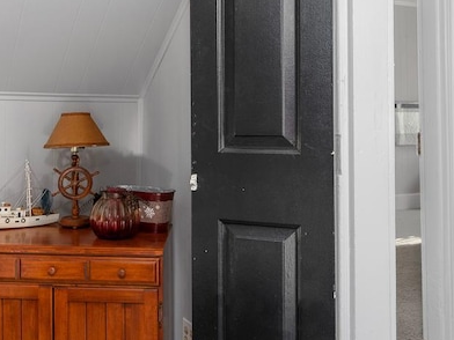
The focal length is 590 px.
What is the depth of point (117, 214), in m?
2.154
